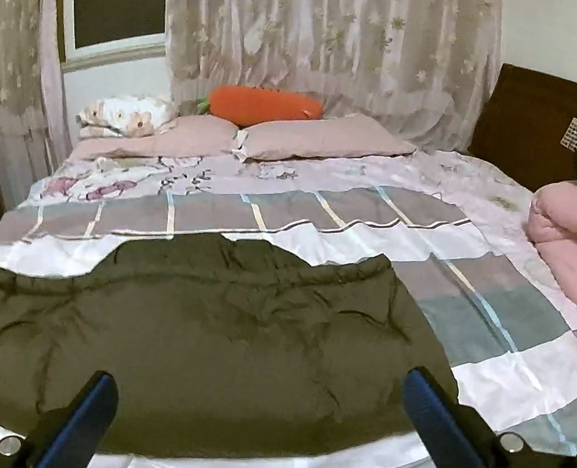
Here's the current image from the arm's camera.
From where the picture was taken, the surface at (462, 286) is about six hundred twenty-one millimetres away.
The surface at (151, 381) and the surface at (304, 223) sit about five hundred sixty-four millimetres from each other.
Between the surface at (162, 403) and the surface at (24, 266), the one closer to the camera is the surface at (162, 403).
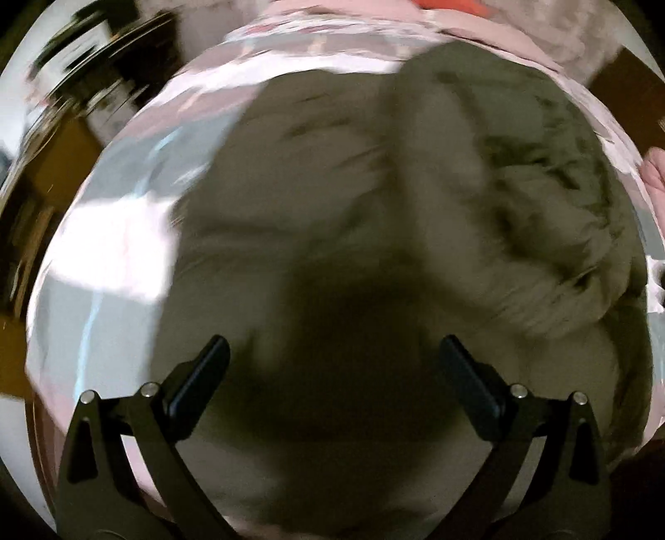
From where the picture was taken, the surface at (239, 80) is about three hundred sixty-four millimetres away.
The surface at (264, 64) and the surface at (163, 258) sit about four hundred forty-five millimetres from each other.
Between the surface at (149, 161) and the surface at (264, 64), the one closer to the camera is the surface at (149, 161).
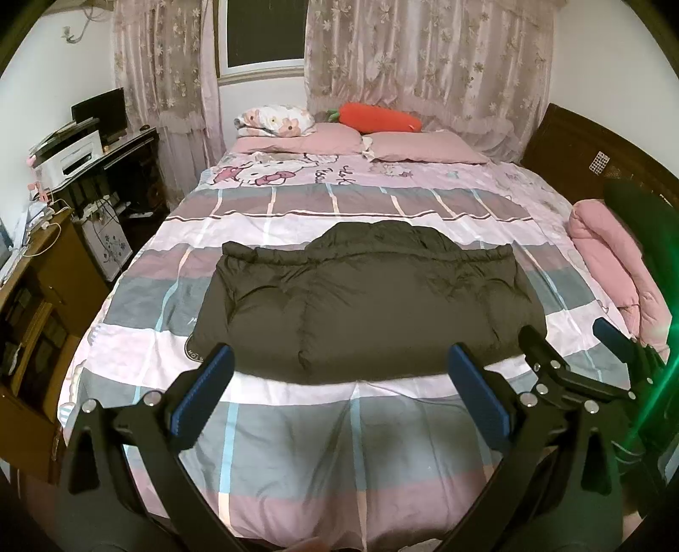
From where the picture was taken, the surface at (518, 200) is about nine hundred forty millimetres away.
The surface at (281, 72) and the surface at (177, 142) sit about seven hundred ninety-three millimetres from each other.
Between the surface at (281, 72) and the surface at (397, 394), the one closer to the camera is the surface at (397, 394).
